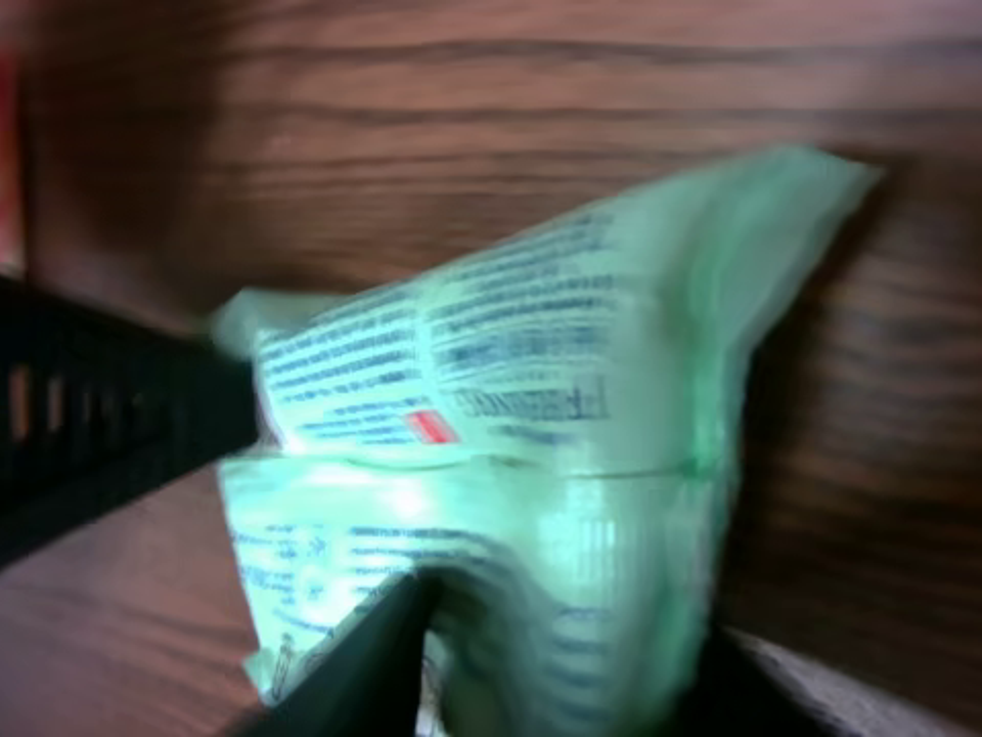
Does the extended centerline of the gripper come within 0.79 inches of the packet at 504,396? (Y/N)
N
